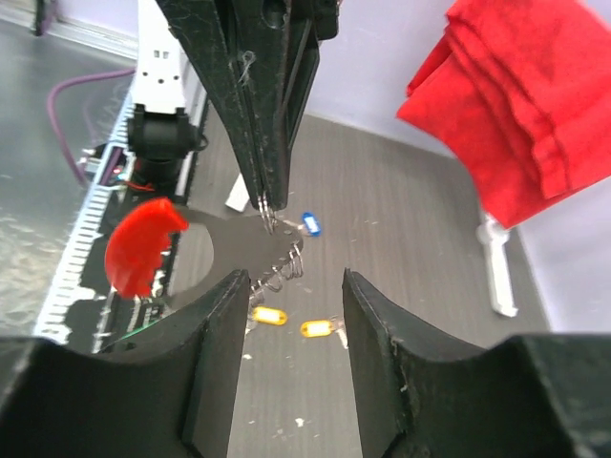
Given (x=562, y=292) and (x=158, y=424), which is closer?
(x=158, y=424)

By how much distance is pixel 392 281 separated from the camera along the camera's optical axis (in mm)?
645

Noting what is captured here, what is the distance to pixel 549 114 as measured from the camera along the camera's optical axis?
1.590 ft

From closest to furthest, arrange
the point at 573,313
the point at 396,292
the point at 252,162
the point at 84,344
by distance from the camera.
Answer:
the point at 252,162, the point at 84,344, the point at 396,292, the point at 573,313

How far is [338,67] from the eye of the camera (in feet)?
2.494

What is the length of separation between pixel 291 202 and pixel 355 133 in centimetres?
26.4

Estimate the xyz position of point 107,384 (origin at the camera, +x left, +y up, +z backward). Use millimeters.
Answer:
(25, -19, -47)

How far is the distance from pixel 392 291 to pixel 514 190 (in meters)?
0.248

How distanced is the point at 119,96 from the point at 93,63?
0.091 metres

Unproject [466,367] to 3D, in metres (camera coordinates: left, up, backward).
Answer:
(-0.020, -0.016, -0.044)

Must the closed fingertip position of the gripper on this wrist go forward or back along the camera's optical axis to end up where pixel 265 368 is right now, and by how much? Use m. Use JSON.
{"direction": "forward", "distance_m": 0.349}

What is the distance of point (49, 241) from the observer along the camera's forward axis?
482 mm

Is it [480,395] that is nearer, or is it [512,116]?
[480,395]

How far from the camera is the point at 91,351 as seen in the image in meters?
0.437

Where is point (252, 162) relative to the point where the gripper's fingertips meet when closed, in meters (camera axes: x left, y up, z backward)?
(0.017, 0.046, -0.001)

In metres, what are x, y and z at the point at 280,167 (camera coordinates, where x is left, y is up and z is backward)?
(0.008, 0.027, -0.152)

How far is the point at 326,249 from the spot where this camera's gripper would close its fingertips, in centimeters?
48.2

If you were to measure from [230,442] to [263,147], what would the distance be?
1.360 ft

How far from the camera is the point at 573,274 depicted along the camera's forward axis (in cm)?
71.9

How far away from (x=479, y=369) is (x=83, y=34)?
84.6cm

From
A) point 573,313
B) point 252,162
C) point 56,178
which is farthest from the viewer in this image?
point 573,313

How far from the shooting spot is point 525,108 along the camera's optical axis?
0.501 meters

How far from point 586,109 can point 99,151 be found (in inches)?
26.52

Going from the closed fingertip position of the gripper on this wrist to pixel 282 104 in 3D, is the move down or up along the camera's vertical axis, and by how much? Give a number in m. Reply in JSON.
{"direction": "up", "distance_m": 0.066}

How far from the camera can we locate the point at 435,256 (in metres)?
0.710

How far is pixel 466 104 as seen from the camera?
0.588 metres

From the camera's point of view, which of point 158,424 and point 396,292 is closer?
point 158,424
